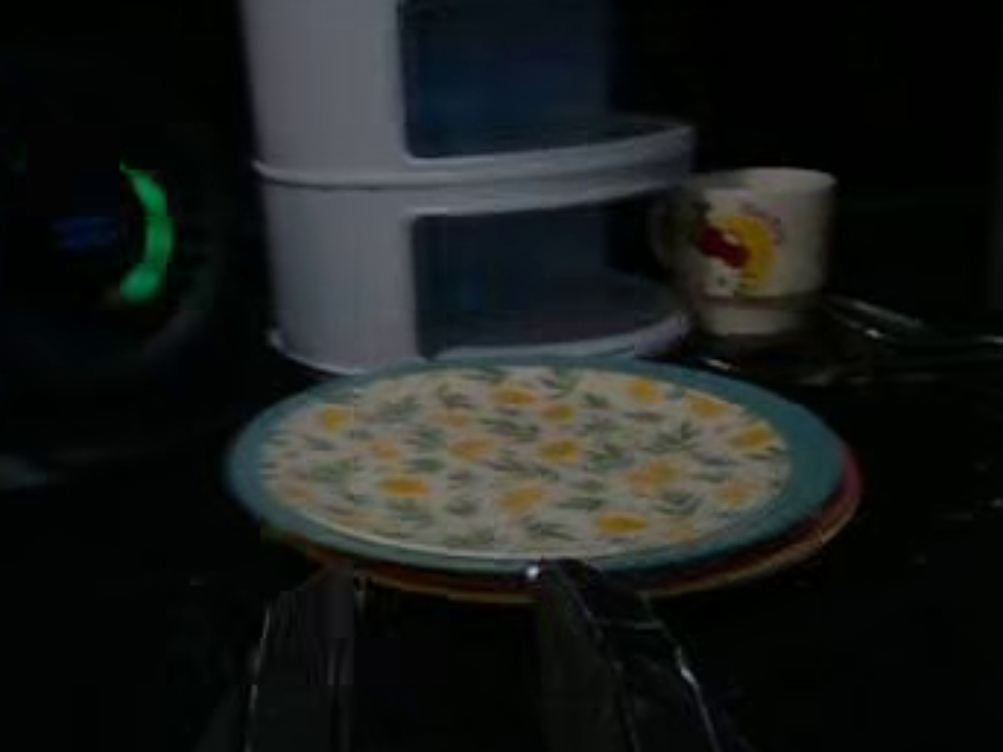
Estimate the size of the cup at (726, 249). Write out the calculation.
Real size ~ 8.5 cm
Opposite edges: (665, 243), (825, 260)
Apparent size = sqrt((825 - 665)**2 + (260 - 243)**2) = 161 px
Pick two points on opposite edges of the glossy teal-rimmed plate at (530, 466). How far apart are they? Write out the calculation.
Real size ~ 21.2 cm
Opposite edges: (229, 472), (843, 460)
Apparent size = sqrt((843 - 229)**2 + (472 - 460)**2) = 614 px
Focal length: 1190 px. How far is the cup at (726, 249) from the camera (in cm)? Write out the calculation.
Distance from the camera = focal length * real size / apparent size = 1190 * 8.5 / 161 = 62.8 cm
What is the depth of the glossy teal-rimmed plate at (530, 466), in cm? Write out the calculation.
Distance from the camera = focal length * real size / apparent size = 1190 * 21.2 / 614 = 41.1 cm
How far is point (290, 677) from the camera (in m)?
0.088
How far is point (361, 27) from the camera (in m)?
0.532
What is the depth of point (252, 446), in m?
0.449
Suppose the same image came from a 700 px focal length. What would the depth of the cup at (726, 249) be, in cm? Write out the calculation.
Distance from the camera = focal length * real size / apparent size = 700 * 8.5 / 161 = 37.0 cm
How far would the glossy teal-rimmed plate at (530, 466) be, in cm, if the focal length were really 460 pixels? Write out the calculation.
Distance from the camera = focal length * real size / apparent size = 460 * 21.2 / 614 = 15.9 cm
